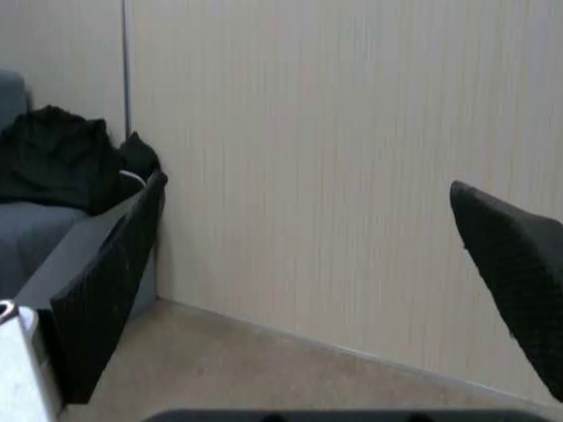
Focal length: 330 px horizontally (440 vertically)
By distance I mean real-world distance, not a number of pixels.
The distance separating the point at (142, 336) and the point at (149, 101) is roughly 50.9 cm.
The camera sees the point at (313, 336) at a depth of 92.2 cm.
The point at (415, 90) lies at a distance from the point at (313, 336) of about 53.6 cm.
Judging by eye, the point at (305, 390) is 76.8 cm from the camera.
The point at (415, 90) appears at a camera distance of 74.3 cm.
